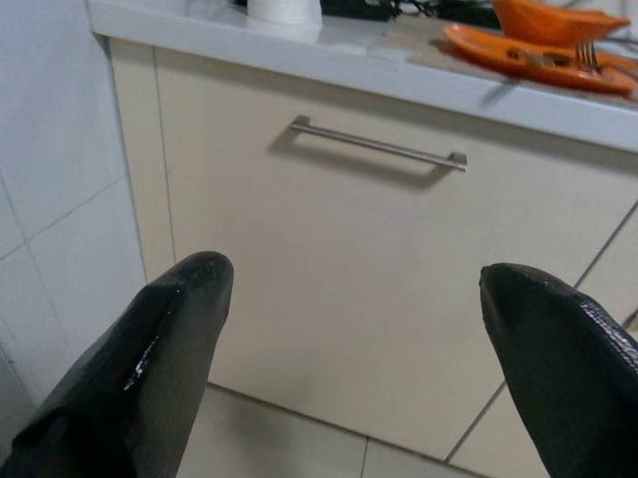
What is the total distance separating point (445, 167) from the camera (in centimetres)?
44.4

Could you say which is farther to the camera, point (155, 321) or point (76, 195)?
point (76, 195)

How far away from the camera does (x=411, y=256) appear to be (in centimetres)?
53.0

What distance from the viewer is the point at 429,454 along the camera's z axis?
2.691ft

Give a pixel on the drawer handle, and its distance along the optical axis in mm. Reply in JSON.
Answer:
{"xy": [379, 144], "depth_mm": 435}

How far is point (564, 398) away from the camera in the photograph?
7.1cm

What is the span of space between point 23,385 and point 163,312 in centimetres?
56.9

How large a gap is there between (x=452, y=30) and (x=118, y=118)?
431 millimetres

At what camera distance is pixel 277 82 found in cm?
43.0

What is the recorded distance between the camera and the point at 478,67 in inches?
15.93

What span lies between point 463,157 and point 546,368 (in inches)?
15.40

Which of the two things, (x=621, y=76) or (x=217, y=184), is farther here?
(x=217, y=184)

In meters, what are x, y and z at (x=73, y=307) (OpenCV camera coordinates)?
(-0.333, 0.088, 0.540)

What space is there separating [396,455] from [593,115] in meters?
0.77

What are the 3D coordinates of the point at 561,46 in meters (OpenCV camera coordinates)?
(0.336, -0.274, 0.561)

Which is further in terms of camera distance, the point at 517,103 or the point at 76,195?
the point at 76,195

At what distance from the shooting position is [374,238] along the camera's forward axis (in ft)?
1.72

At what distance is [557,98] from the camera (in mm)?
373
